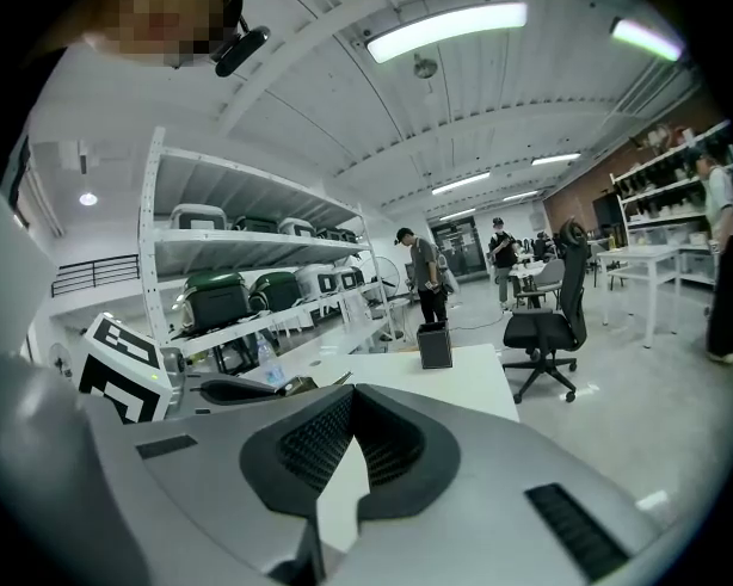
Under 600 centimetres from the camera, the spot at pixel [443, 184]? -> yep
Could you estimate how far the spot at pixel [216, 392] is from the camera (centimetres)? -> approx. 14.0 centimetres
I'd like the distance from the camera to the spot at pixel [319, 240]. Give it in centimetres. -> approx. 119.1 centimetres
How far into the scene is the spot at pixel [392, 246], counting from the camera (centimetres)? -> approx. 459.7 centimetres
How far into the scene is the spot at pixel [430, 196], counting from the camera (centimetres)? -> approx. 377.8 centimetres
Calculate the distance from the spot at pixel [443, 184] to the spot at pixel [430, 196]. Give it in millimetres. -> approx. 415 millimetres
